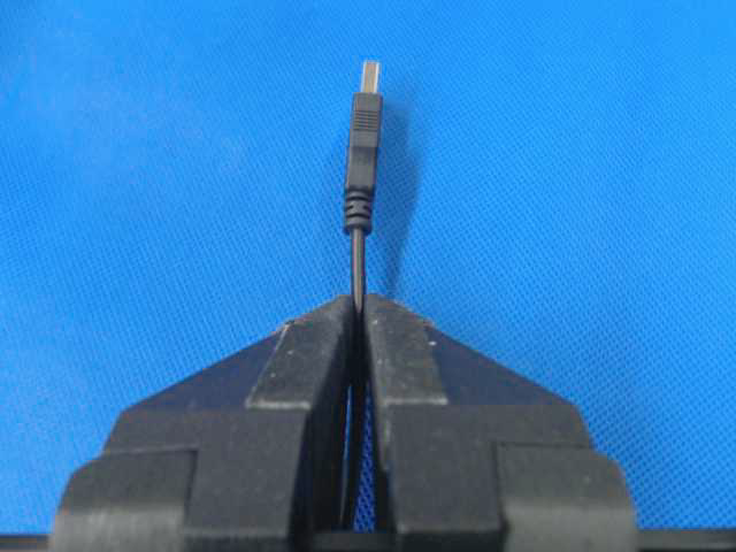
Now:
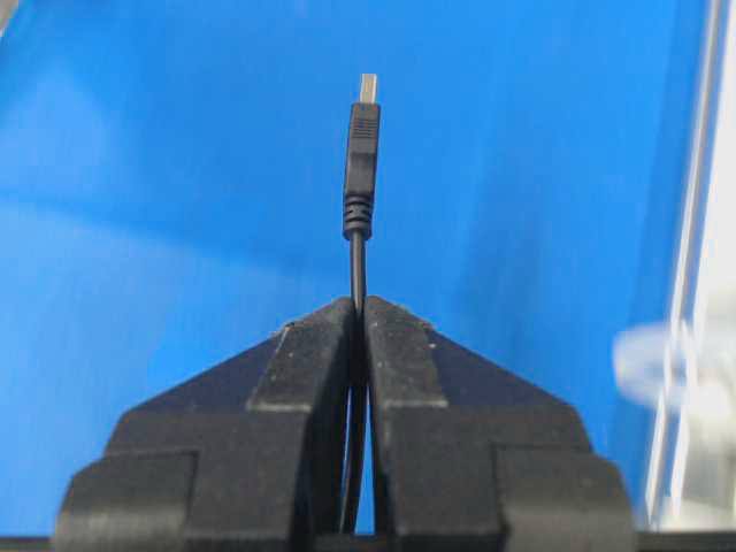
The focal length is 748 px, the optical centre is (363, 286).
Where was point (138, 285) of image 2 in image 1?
out of view
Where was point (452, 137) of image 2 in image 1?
hidden
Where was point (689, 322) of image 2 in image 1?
out of view
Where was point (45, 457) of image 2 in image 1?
out of view
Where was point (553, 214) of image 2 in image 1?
hidden
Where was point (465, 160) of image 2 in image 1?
hidden
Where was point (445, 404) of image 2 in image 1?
on the gripper
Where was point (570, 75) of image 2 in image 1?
[621, 271]
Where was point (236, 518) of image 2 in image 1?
on the gripper
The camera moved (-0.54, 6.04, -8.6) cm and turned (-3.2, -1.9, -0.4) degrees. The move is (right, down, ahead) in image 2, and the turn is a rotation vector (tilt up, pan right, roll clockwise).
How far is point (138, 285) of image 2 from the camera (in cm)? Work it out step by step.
In image 1: out of view, so can't triangulate
Depth by eye ~ 23.9 cm
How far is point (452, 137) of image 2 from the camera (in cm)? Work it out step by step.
In image 1: hidden, so can't triangulate
Depth by eye ~ 25.3 cm
